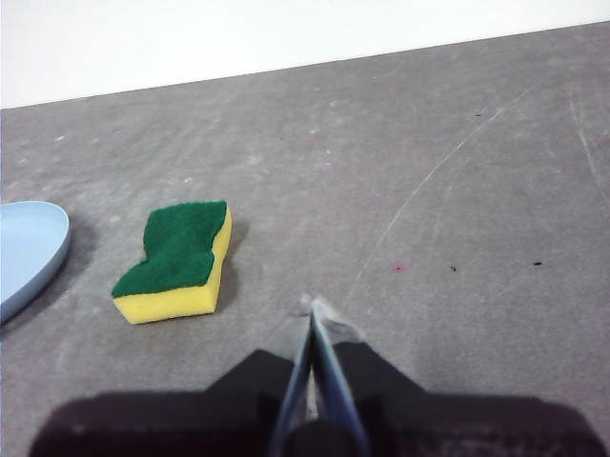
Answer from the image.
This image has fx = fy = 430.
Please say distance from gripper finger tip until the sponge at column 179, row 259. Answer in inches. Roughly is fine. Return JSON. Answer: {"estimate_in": 8}
